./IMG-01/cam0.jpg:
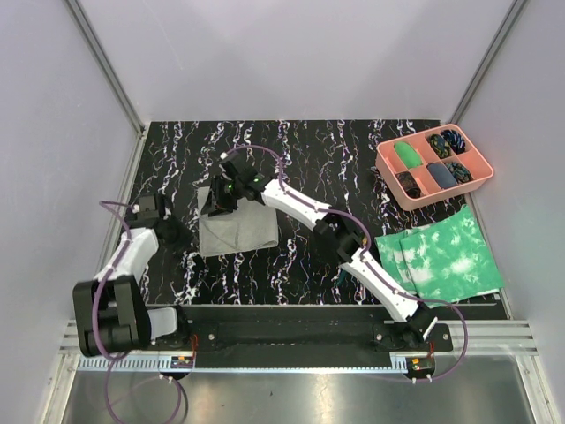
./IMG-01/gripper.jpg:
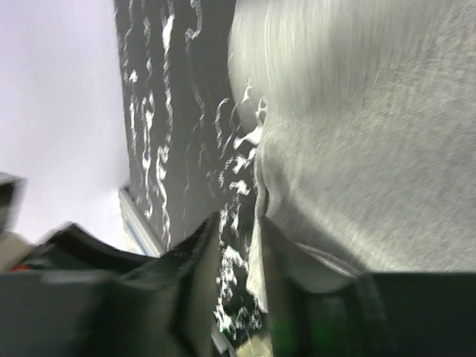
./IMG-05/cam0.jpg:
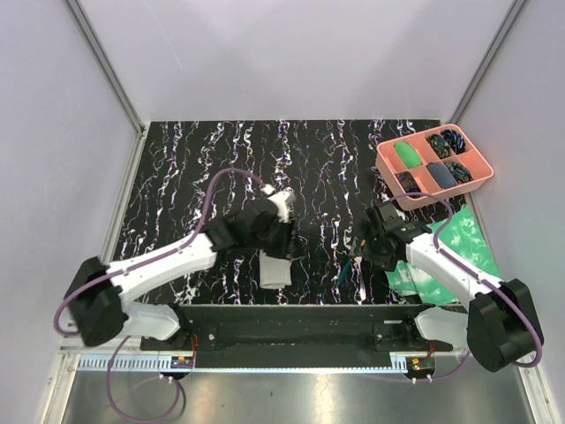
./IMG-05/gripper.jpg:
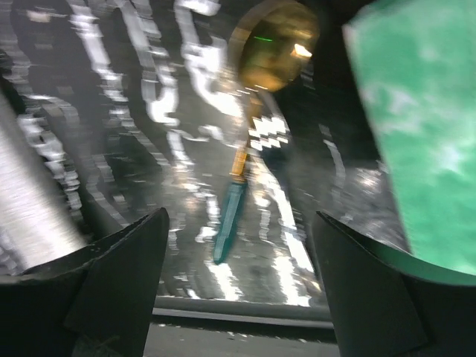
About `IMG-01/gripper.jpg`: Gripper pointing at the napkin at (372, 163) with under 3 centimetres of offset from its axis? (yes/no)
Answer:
no
